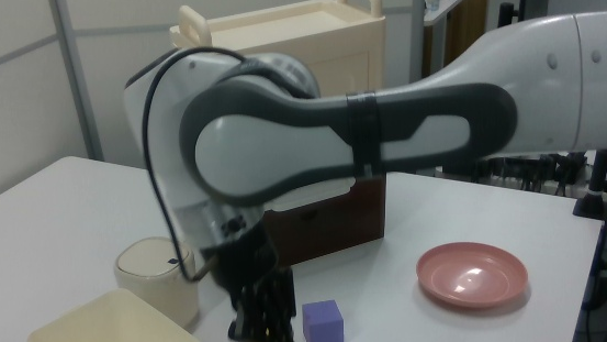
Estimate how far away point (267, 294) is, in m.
0.705
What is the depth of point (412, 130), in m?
0.502
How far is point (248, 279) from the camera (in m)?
0.680
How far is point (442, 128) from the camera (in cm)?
50.1
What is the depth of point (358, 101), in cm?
50.3
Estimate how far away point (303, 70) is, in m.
0.614
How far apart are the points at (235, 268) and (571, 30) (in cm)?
36.2
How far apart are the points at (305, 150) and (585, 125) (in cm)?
21.7
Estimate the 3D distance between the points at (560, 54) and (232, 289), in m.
0.367
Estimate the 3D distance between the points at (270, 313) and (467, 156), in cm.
28.4
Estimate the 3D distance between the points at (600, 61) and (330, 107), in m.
0.203
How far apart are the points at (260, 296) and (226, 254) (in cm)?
6.6
